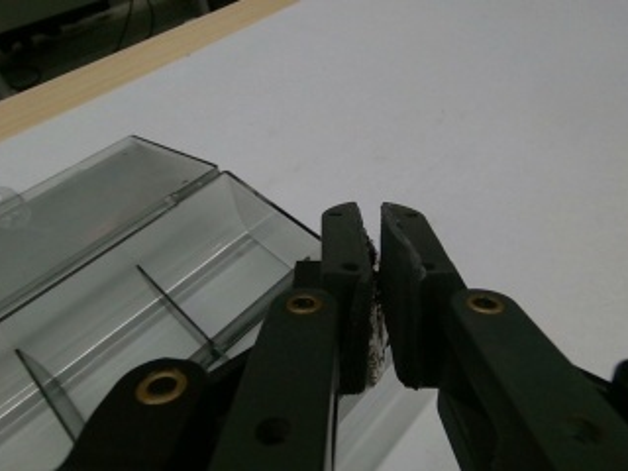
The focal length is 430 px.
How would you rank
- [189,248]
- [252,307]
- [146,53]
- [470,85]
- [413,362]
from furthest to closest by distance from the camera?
[146,53] > [470,85] > [189,248] > [252,307] > [413,362]

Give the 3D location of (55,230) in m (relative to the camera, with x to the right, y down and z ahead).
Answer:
(-0.155, -0.003, 0.266)

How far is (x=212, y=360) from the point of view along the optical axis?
19.5cm

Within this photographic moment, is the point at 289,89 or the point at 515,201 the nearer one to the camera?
the point at 515,201

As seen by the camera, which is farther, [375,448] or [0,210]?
[0,210]

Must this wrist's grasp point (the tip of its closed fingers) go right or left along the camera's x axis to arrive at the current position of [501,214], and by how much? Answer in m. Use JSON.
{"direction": "right", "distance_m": 0.097}

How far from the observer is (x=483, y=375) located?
60mm

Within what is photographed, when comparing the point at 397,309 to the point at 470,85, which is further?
the point at 470,85

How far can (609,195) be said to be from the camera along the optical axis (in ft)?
0.829

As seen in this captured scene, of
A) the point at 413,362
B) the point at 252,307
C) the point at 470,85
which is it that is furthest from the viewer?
the point at 470,85

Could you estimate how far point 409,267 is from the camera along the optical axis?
84 mm

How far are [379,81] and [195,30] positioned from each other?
23.1 centimetres

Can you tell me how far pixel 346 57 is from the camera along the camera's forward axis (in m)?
0.374

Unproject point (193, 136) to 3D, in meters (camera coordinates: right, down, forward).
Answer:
(-0.088, -0.073, 0.318)

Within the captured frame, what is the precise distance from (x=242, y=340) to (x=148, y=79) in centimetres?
27.2

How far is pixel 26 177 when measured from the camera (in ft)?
0.997

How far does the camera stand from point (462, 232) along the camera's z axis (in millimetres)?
245

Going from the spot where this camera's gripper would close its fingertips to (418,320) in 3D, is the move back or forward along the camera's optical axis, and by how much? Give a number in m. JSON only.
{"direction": "back", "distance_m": 0.031}

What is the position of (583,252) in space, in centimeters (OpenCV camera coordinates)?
(15.2, 0.9, 22.9)

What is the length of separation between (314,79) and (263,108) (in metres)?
0.055

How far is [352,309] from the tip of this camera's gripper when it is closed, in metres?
0.032

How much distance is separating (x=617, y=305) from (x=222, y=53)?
36.1 cm

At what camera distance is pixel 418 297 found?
0.260ft

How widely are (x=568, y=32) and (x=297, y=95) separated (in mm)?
265

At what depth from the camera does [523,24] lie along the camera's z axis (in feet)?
1.297

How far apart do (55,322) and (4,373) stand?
31mm

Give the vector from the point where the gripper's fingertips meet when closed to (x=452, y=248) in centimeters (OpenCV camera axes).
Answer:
(6.2, 0.5, 12.8)
